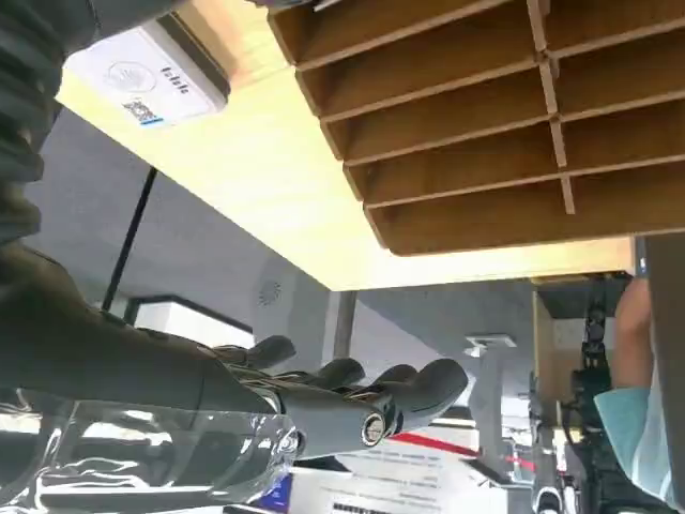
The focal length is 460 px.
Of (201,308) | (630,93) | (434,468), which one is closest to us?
(630,93)

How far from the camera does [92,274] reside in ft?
10.086

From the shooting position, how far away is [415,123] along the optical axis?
0.727 feet

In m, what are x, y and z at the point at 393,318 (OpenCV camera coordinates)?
(0.369, 0.446, 3.350)

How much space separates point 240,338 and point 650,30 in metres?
3.929

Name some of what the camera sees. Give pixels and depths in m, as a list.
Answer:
- rack [561, 119]: 0.187 m
- white box [149, 75]: 0.310 m

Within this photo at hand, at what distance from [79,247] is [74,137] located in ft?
3.743

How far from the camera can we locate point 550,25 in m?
0.177

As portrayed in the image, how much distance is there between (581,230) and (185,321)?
3.543m

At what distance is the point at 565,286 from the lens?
2468 millimetres

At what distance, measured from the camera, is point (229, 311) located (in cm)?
360.5

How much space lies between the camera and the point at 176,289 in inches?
128.47

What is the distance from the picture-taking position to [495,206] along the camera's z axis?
0.243m

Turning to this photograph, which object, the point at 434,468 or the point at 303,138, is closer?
the point at 303,138

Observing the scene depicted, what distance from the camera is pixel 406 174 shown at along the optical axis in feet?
0.794

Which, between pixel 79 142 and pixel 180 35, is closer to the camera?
pixel 180 35

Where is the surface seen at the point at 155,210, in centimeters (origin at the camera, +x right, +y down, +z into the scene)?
(-88.9, -22.2, 222.2)

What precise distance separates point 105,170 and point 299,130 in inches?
71.72
